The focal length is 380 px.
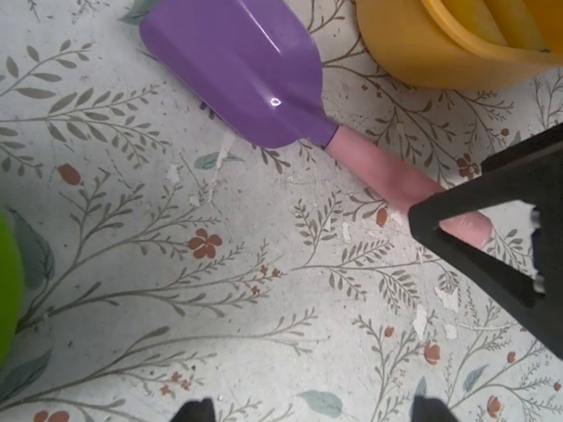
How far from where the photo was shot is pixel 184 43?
17.3 cm

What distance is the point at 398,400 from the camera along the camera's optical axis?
0.205 metres

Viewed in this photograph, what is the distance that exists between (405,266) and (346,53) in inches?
4.84

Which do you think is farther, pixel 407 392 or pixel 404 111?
pixel 404 111

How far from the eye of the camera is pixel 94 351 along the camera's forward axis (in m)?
0.160

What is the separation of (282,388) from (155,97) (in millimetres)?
142

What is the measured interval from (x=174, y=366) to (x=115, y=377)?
0.075 ft

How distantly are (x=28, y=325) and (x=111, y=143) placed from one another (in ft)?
0.244

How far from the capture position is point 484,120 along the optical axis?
0.260 metres

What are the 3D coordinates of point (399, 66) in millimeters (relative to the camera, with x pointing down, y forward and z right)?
(-78, 213, 68)

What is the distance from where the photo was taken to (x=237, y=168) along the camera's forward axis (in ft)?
0.627

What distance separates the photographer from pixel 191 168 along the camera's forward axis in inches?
7.22

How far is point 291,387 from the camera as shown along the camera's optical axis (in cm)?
18.6

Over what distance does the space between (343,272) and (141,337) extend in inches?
3.99

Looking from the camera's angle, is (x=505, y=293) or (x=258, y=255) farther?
(x=258, y=255)

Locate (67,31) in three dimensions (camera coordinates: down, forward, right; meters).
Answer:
(-0.074, 0.172, -0.093)

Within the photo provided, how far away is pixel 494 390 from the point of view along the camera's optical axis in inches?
9.03

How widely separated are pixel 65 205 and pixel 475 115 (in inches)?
9.89

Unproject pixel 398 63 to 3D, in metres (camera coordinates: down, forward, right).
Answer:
(-0.079, 0.211, 0.067)

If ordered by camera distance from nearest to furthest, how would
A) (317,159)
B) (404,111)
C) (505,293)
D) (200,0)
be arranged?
(505,293) → (200,0) → (317,159) → (404,111)

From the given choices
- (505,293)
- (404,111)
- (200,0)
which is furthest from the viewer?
(404,111)

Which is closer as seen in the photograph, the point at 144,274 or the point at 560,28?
the point at 144,274

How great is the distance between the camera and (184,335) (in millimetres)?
173
